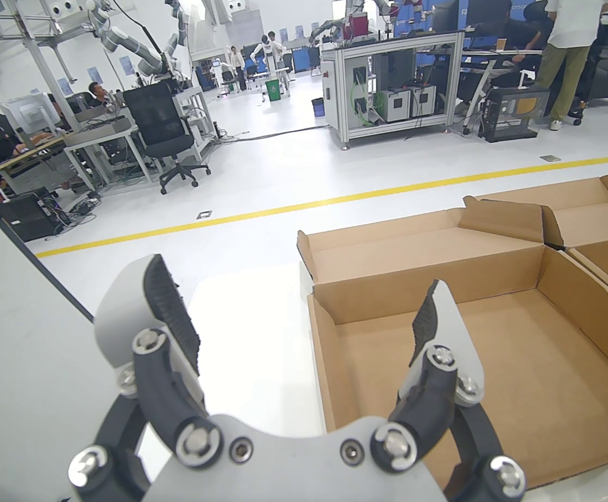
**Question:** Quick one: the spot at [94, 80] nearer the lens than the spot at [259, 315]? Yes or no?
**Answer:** no

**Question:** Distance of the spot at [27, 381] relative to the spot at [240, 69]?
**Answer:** 7.34 meters

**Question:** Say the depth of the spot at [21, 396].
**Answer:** 0.34 meters

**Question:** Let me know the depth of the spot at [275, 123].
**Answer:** 4.34 meters

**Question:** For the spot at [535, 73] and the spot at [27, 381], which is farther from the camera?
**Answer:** the spot at [535, 73]

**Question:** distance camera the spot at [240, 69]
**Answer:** 6.14 meters

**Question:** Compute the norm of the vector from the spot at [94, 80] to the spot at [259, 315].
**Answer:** 5.58 meters

